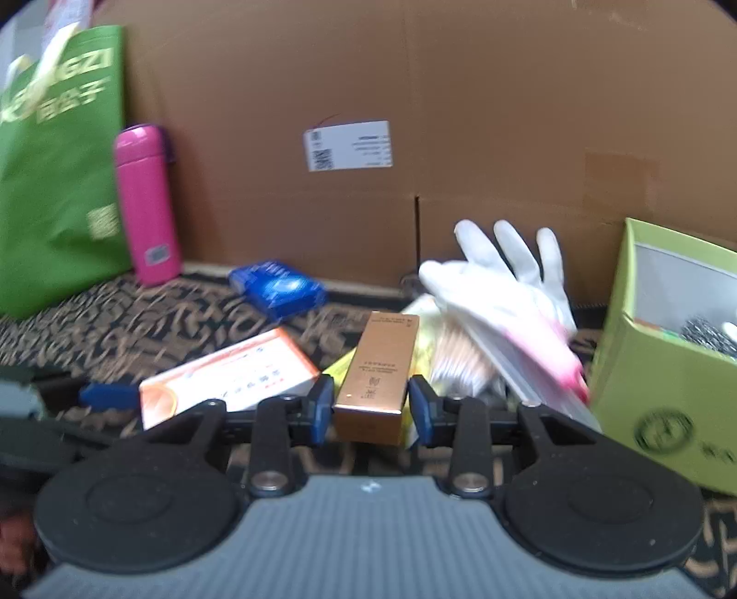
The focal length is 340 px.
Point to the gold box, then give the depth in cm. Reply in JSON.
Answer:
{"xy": [378, 371], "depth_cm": 14.1}

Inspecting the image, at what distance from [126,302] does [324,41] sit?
34.6 centimetres

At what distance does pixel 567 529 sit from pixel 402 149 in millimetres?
269

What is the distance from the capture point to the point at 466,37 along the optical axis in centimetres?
19.6

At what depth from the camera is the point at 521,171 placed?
0.23 meters

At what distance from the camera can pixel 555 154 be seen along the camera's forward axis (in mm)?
218

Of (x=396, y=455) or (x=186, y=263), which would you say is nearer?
(x=396, y=455)

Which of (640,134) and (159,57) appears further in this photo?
(159,57)

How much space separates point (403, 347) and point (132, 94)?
479 millimetres

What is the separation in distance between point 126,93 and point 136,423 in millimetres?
432

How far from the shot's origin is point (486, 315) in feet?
0.64

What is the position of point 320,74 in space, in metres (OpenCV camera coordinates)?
(-0.044, -0.185, 0.249)

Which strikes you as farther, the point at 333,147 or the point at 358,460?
the point at 333,147

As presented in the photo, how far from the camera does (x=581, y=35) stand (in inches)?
6.33

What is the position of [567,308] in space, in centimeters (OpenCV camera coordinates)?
(14.5, 1.1, 22.8)

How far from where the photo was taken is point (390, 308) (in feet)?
0.97

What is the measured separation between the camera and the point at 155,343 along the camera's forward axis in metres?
0.26

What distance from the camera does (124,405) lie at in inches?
6.97
